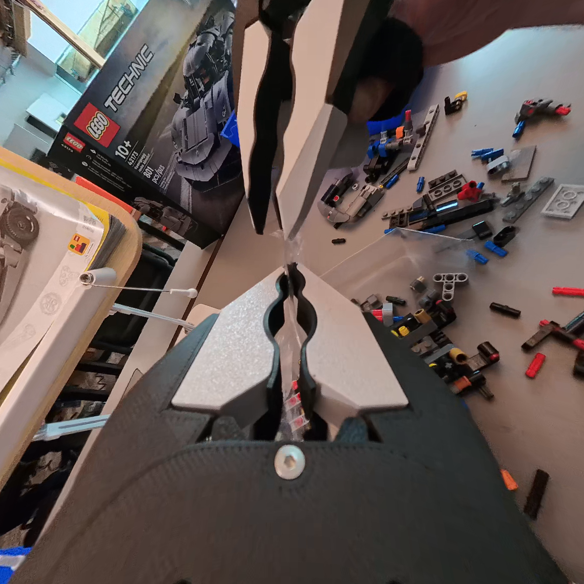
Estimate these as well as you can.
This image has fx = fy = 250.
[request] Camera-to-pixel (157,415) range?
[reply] Roughly 2.4 inches
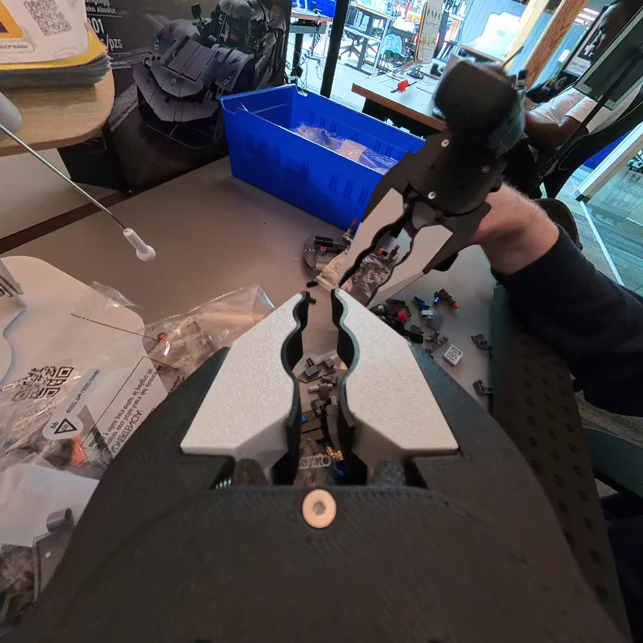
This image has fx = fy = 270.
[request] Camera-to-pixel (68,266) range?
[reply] Roughly 10.7 inches
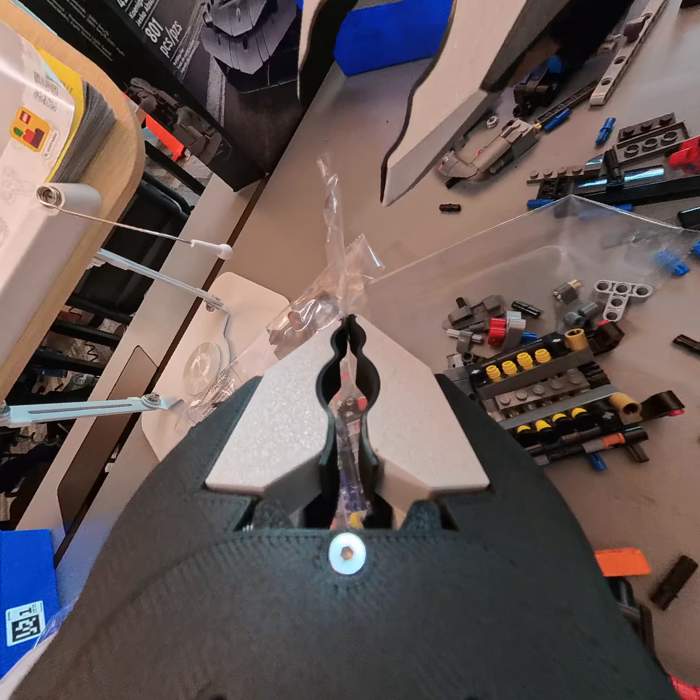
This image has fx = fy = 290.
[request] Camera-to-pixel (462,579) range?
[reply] Roughly 1.8 inches
